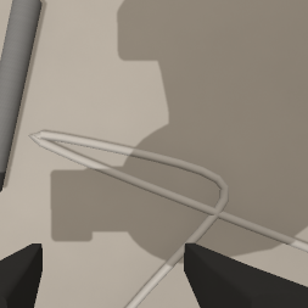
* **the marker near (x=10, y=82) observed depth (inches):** 6
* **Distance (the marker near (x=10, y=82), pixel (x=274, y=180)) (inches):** 6
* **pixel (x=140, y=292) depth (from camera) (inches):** 8
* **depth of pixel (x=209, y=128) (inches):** 8
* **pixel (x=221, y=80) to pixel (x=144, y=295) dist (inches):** 5
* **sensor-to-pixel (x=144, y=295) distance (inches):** 8
